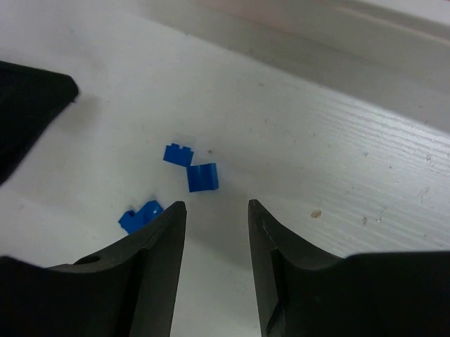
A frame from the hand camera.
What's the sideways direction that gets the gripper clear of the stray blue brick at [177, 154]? right
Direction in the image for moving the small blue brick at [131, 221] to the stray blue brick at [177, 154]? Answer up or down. up
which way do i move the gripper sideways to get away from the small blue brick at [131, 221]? right
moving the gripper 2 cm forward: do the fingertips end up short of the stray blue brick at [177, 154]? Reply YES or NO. YES
